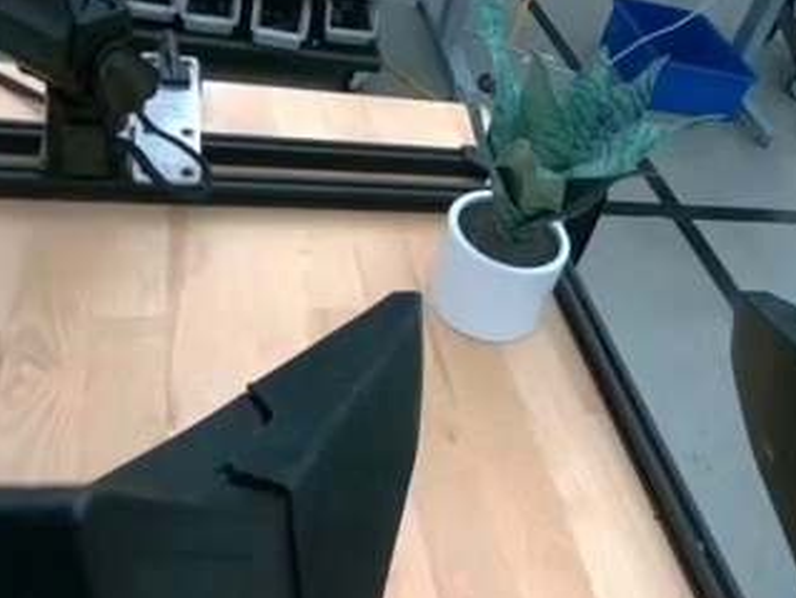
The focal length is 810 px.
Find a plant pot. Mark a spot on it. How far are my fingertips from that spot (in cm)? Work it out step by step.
Where the fingertips would meet: pixel (575, 322), depth ≈ 10.9 cm
Plant pot: pixel (484, 293), depth ≈ 58.7 cm
Forward = object depth - fingertip depth = 58.7 - 10.9 = 47.8 cm
Right of the fingertips ≈ -2.0 cm
Down from the fingertips ≈ 6.1 cm
Distance = sqrt(forward^2 + right^2 + down^2) = sqrt(47.8^2 + (-2.0)^2 + 6.1^2) = 48.2 cm
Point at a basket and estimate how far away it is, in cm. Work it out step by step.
Position in the image: (707, 78)
Opposite edges: (603, 43), (754, 80)
Size in pixels = sqrt((754 - 603)^2 + (80 - 43)^2) = 155 px
True size ≈ 58.2 cm
Depth = focal length * true size / size in pixels = 810 * 58.2 / 155 = 304.1 cm
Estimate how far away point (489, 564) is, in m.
0.47
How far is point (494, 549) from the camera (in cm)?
47.7
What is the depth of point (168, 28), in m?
2.21
